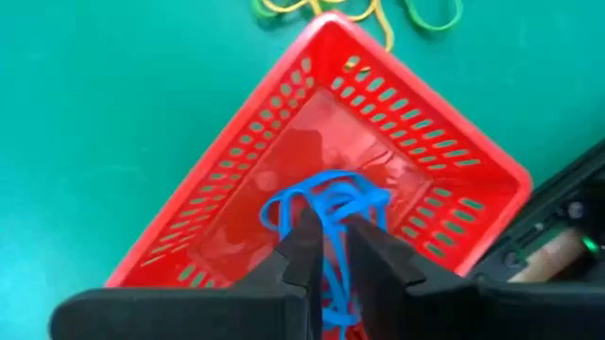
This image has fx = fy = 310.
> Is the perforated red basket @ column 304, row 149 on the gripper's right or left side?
left
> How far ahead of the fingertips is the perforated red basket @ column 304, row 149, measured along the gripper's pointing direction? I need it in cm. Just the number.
7.3
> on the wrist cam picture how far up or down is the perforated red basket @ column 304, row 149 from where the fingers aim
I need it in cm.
0.6 up
